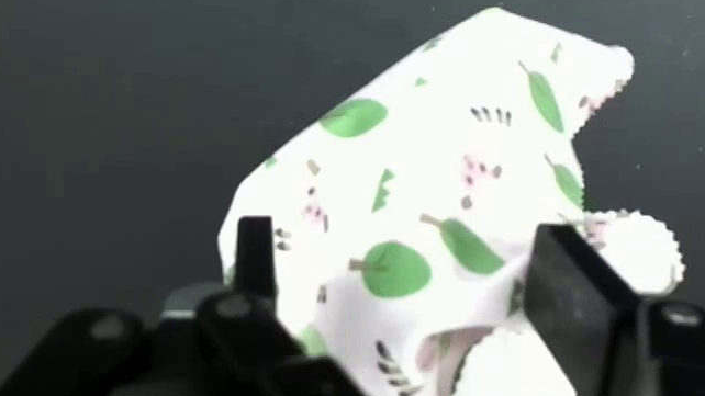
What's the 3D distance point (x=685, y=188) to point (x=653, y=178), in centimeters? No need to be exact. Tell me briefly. Around 2 centimeters, point to point.
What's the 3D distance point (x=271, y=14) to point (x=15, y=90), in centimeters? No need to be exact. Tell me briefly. Around 16 centimeters, point to point.
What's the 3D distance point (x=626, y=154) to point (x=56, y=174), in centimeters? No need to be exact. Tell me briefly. Around 34 centimeters, point to point.
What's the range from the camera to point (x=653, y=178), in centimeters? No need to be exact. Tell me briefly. Estimated at 49 centimeters.
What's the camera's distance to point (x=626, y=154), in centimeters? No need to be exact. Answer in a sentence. That's 48 centimeters.
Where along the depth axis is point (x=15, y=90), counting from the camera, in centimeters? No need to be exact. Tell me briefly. 48 centimeters.
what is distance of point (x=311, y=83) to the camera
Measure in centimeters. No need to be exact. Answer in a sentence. The depth is 48 centimeters.
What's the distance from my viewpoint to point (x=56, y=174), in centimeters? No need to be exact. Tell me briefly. 48 centimeters from the camera.
